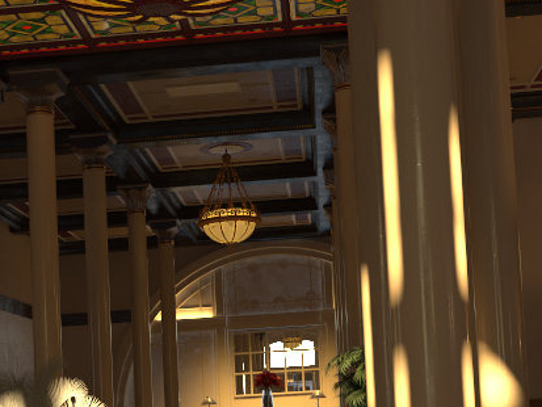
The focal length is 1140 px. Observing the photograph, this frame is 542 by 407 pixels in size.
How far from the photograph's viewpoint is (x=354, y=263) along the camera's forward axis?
1408 cm

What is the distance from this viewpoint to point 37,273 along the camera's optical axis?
1427 centimetres

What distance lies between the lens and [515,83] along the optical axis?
18.0 meters

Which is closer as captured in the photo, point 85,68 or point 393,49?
point 393,49

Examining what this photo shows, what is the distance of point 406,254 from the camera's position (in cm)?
503

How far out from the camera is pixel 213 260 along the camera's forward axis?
3041 centimetres

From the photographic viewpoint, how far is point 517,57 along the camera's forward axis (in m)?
16.7

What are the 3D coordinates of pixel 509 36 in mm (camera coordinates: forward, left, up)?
(15752, -3175, 2199)

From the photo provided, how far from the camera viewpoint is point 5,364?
25338 mm

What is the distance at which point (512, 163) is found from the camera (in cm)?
858

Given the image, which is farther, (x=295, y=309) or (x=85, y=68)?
(x=295, y=309)

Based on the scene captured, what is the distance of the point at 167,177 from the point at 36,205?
823 centimetres

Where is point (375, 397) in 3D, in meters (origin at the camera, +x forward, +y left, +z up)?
(8.29, -0.80, -1.42)

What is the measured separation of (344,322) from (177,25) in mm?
5550

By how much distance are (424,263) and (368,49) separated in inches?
157

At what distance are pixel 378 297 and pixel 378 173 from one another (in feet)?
3.00

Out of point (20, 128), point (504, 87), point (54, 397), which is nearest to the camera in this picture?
point (504, 87)

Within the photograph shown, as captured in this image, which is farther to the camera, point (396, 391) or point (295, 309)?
point (295, 309)

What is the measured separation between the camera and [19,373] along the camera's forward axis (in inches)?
1039

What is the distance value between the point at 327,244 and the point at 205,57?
15.7 meters

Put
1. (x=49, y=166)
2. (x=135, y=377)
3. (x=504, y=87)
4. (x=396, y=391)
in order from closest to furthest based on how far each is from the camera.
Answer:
(x=396, y=391), (x=504, y=87), (x=49, y=166), (x=135, y=377)

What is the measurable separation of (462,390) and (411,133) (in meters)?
1.15

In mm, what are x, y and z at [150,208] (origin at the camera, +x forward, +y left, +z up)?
(24648, 2565, -119)
